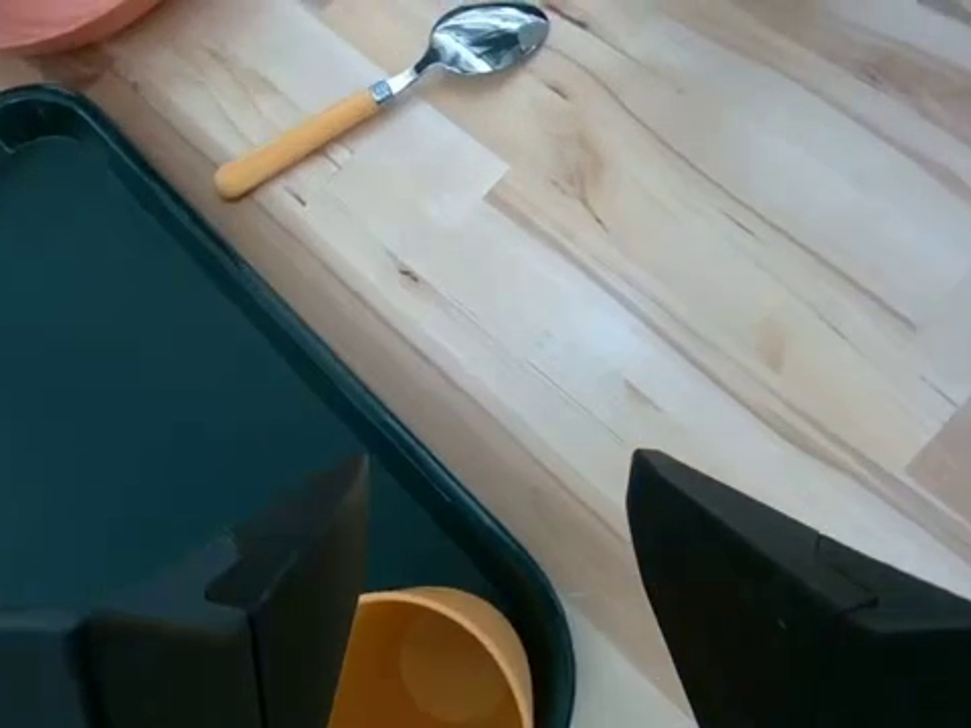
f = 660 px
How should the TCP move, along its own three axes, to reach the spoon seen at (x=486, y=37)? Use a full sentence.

In the end effector's own frame, reaching the spoon seen at (x=486, y=37) takes a move of 0.6 in right, 3.8 in up and 10.9 in forward.

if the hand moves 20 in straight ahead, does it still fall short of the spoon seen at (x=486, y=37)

No

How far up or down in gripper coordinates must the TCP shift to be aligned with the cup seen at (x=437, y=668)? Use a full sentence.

For the arm to point straight at the cup seen at (x=437, y=668), its up/down shift in the gripper's own frame is 6.3 in down.

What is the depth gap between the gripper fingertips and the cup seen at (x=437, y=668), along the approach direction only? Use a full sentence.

Along the tool axis, the cup seen at (x=437, y=668) sits beyond the tool tip by 4.7 in.

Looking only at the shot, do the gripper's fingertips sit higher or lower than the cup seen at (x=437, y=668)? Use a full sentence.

The gripper's fingertips are higher in the shot.

